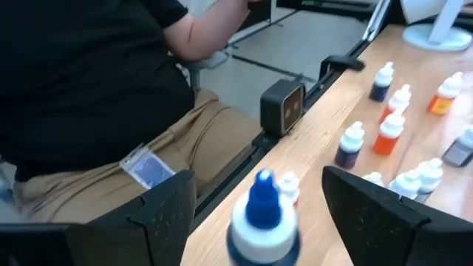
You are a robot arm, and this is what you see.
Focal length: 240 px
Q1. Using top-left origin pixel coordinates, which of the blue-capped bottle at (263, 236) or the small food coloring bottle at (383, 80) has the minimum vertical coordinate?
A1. The small food coloring bottle.

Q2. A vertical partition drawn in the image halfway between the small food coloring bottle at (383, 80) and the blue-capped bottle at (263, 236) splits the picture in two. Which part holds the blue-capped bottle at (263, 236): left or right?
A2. Left.

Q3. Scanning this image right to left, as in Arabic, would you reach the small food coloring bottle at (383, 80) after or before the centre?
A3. Before.

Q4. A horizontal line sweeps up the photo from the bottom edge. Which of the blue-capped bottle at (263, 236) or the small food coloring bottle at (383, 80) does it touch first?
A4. The blue-capped bottle.

